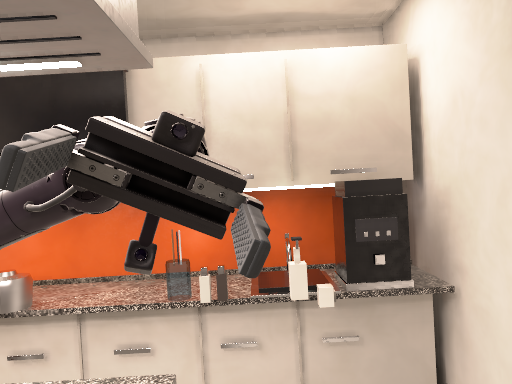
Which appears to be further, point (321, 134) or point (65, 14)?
point (321, 134)

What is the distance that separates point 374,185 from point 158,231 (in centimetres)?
166.4

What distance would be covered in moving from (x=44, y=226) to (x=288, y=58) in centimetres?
276.0

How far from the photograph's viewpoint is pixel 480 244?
7.552 ft

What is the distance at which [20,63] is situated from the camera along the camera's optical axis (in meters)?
1.133

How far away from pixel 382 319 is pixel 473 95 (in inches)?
59.05

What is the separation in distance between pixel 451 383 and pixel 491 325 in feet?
2.513

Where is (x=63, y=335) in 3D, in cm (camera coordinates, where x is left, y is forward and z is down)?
(127.9, 274.5, 95.3)

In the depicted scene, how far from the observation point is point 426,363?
2.752 metres

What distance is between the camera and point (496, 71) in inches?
81.15

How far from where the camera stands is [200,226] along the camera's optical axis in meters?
0.288

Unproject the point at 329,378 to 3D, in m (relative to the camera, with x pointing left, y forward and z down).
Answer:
(-0.490, 2.753, 1.242)

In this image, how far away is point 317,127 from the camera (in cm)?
295.0

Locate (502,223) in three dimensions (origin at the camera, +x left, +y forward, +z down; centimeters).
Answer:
(-124.3, 208.4, 15.9)

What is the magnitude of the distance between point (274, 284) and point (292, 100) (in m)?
1.288

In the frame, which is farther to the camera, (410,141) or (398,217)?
(410,141)

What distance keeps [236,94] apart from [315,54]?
630 millimetres

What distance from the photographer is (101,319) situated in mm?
2743

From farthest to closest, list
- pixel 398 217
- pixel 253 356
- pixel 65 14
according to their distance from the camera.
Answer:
1. pixel 253 356
2. pixel 398 217
3. pixel 65 14

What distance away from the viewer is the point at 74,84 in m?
2.857

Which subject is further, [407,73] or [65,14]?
[407,73]

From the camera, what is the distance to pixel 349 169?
285.3 cm

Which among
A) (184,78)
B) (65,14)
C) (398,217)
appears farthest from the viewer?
(184,78)
